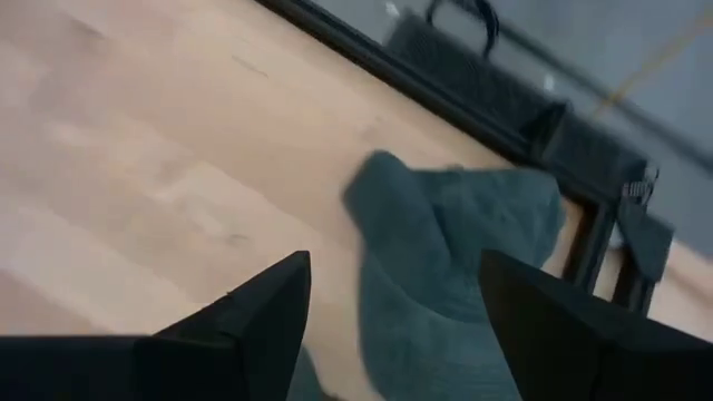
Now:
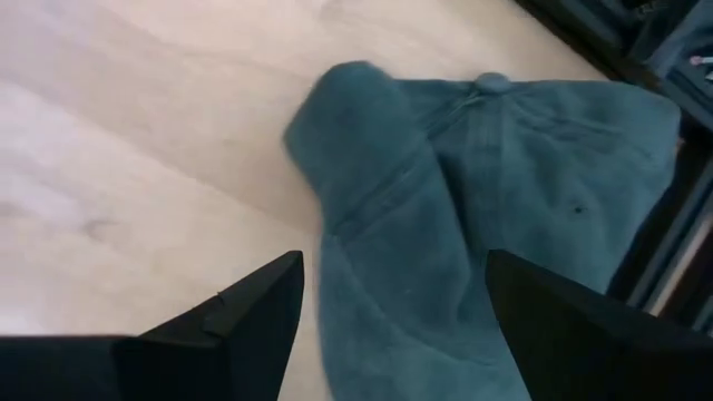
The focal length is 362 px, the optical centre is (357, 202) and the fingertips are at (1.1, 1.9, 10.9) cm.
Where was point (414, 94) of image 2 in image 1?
[414, 173]
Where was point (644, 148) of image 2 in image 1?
[538, 195]
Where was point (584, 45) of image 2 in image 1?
[504, 153]
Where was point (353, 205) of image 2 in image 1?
[381, 232]
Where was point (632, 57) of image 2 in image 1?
[531, 158]
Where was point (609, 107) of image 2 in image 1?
[519, 179]
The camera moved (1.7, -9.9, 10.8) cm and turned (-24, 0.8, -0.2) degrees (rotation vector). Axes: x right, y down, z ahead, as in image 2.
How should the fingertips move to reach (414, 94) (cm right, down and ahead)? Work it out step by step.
Same point in image 1: (414, 173)
Lens distortion: small
With the camera's turn undone = (414, 173) rotated by (24, -0.8, 0.2) degrees = (416, 5)
Disparity in y = 5 − 94 = -89 px
Pixels from centre = 5 − 202 = -197 px
Depth = (focal length × move down − pixels from centre × move ahead) ÷ disparity = (362 × (-9.9) − (-197) × 10.8) ÷ (-89) = (-3583.8 − (-2127.6)) ÷ (-89) = -1456.2 ÷ (-89) = 16.4 cm
Right of the camera = (x − centre x) × depth ÷ focal length = (414 − 357) × 16.4 ÷ 362 = 2.6 cm
Down from the camera = (y − centre y) × depth ÷ focal length = (94 − 202) × 16.4 ÷ 362 = -4.9 cm
Offset = (right, down, depth) − fingertips = (2.6, -4.9, 16.4) − (1.1, 1.9, 10.9) = (1.5, -6.8, 5.5) cm
Between the fingers? no
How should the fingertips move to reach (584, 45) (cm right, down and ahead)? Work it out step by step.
Same point in image 1: (504, 153)
Lens distortion: small
With the camera's turn undone = (504, 153) rotated by (24, -0.8, 0.2) degrees = (522, -20)
Disparity in y = -20 − 45 = -65 px
Pixels from centre = -20 − 202 = -222 px
Depth = (focal length × move down − pixels from centre × move ahead) ÷ disparity = (362 × (-9.9) − (-222) × 10.8) ÷ (-65) = (-3583.8 − (-2397.6)) ÷ (-65) = -1186.2 ÷ (-65) = 18.2 cm
Right of the camera = (x − centre x) × depth ÷ focal length = (584 − 357) × 18.2 ÷ 362 = 11.4 cm
Down from the camera = (y − centre y) × depth ÷ focal length = (45 − 202) × 18.2 ÷ 362 = -7.9 cm
Offset = (right, down, depth) − fingertips = (11.4, -7.9, 18.2) − (1.1, 1.9, 10.9) = (10.3, -9.8, 7.3) cm
Between the fingers? no
